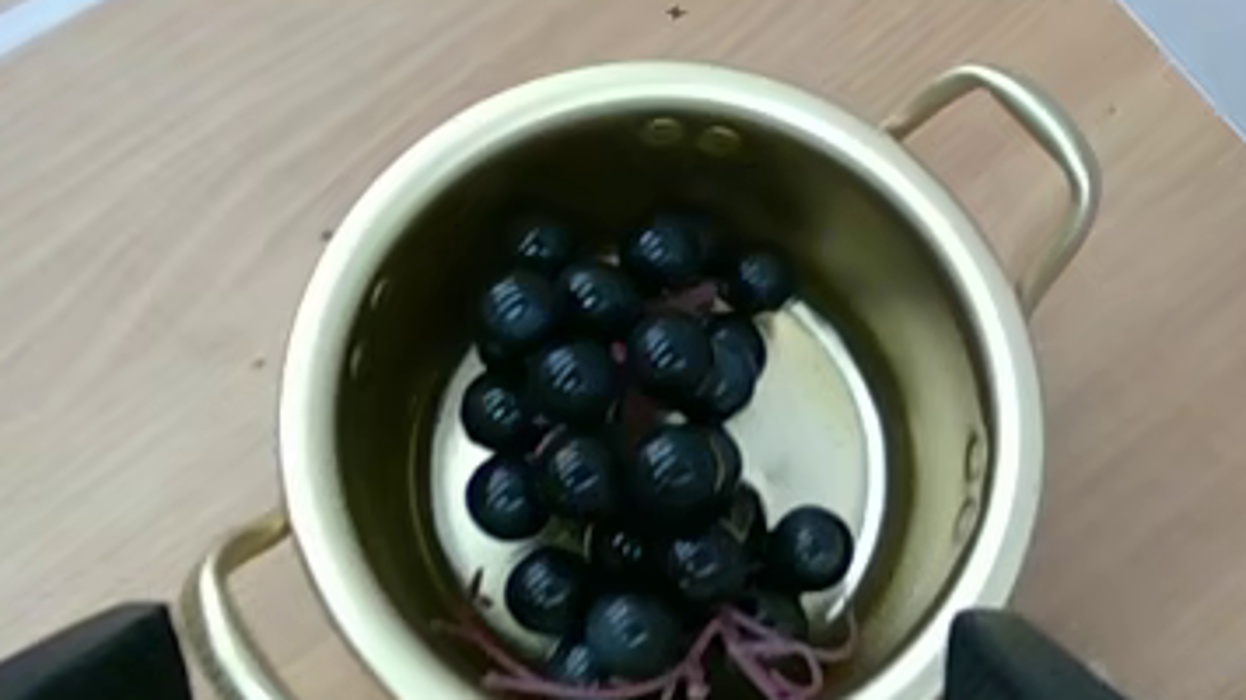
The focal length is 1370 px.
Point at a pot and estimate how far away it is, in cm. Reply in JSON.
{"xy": [894, 414], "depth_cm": 35.6}
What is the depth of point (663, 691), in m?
0.30
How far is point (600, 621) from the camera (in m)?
0.29
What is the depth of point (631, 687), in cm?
29.2
